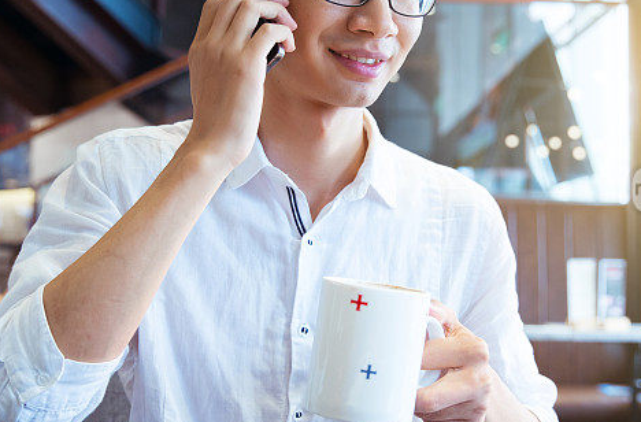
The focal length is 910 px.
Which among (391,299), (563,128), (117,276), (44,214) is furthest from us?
(563,128)

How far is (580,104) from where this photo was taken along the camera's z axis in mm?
4587

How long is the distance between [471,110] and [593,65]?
2.33 feet

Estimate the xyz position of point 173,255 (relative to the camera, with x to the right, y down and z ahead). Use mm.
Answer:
(-146, 44, 927)

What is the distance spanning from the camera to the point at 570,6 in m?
4.61

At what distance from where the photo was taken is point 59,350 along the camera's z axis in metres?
0.92

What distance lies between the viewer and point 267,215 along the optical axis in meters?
1.22

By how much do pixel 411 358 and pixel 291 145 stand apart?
59 centimetres

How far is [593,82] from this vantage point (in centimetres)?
465

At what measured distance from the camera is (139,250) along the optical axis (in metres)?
0.91

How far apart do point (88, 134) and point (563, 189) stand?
262 cm

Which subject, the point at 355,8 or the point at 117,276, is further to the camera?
the point at 355,8

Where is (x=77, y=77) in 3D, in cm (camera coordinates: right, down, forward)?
(-195, -108, 750)

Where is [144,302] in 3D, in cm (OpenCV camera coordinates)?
(-17, 9, 92)

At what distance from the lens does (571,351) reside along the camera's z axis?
4412 mm

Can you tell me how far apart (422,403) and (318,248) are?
0.40 m

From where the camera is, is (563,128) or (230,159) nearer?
(230,159)

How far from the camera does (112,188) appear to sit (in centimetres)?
120

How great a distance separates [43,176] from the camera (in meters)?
5.11

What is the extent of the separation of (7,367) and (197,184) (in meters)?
0.27

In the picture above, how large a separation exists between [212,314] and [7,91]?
686cm

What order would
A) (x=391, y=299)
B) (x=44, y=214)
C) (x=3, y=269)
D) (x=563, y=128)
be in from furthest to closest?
(x=3, y=269) > (x=563, y=128) > (x=44, y=214) > (x=391, y=299)

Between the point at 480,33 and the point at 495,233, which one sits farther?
the point at 480,33
